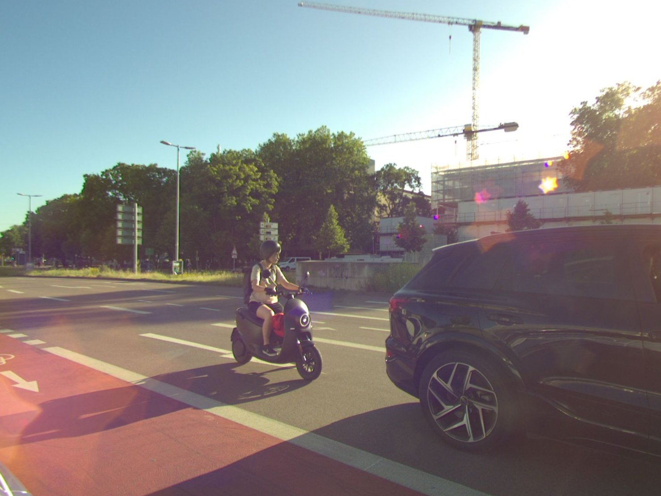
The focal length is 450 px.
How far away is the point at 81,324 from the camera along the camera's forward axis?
1060 cm

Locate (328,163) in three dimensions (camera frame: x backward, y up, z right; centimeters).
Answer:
(-7864, 1447, -33)

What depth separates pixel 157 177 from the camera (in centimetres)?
7793

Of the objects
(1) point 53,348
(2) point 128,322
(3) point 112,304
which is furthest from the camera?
(3) point 112,304

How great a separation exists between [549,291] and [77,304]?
15.8 meters

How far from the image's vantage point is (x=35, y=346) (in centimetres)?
794

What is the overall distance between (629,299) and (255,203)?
6107 cm

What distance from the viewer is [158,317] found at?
11599 millimetres

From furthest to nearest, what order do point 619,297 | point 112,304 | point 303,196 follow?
point 303,196, point 112,304, point 619,297

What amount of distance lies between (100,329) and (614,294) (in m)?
9.84

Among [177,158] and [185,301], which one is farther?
[177,158]

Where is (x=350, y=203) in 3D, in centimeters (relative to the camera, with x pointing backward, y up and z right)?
(-7899, 766, 360)

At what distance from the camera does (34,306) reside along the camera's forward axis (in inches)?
595

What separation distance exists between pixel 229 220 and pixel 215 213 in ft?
16.7

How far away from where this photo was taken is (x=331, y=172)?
78763 millimetres

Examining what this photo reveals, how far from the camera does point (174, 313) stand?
12.4 meters

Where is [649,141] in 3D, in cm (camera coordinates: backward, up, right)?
(-4646, 1110, 3419)

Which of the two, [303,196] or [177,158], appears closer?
[177,158]

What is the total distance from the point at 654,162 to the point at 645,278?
63496mm

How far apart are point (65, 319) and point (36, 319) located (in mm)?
766

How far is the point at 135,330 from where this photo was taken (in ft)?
31.3

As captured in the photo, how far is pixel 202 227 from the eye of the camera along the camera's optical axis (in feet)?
201

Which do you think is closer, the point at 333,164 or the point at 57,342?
the point at 57,342
